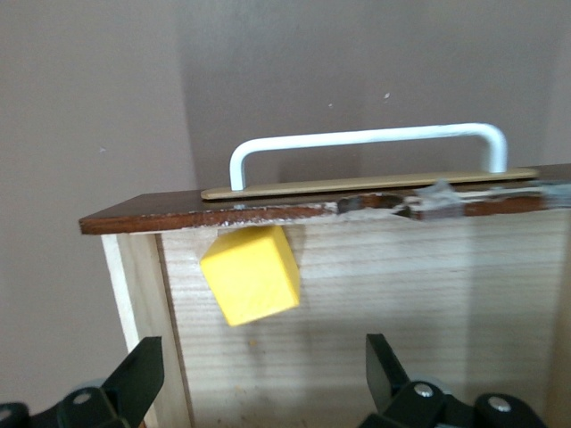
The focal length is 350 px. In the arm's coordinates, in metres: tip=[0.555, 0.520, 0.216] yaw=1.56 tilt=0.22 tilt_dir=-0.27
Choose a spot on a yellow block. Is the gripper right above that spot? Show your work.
Yellow block: at (248, 267)
Spot straight below the gripper: (273, 290)
Offset right in the picture ≈ -0.014 m
Offset up in the picture ≈ 0.015 m
Picture right, in the arm's axes = (cos(yaw), sin(yaw)) = (cos(1.56), sin(1.56)) = (0.011, 1.000)
Picture up, in the arm's axes = (-sin(yaw), cos(yaw)) = (-1.000, 0.011)
Move = offset right × picture right + offset up × picture up = -0.014 × (0.011, 1.000) + 0.015 × (-1.000, 0.011) = (-0.015, -0.014) m
New position = tip + move = (0.555, 0.520) + (-0.015, -0.014) = (0.540, 0.506) m
Length of the move = √((-0.015)² + (-0.014)²) = 0.021 m
Lined up (within 0.02 m)? 0.021 ≥ 0.02, so no
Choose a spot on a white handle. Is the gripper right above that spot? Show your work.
White handle: at (486, 131)
Spot straight below the gripper: (273, 290)
Offset right in the picture ≈ 0.125 m
Offset up in the picture ≈ 0.090 m
Picture right, in the arm's axes = (cos(yaw), sin(yaw)) = (cos(1.56), sin(1.56)) = (0.011, 1.000)
Picture up, in the arm's axes = (-sin(yaw), cos(yaw)) = (-1.000, 0.011)
Move = offset right × picture right + offset up × picture up = 0.125 × (0.011, 1.000) + 0.090 × (-1.000, 0.011) = (-0.089, 0.126) m
New position = tip + move = (0.555, 0.520) + (-0.089, 0.126) = (0.466, 0.646) m
Length of the move = √((-0.089)² + 0.126²) = 0.154 m
Lined up (within 0.02 m)? 0.154 ≥ 0.02, so no
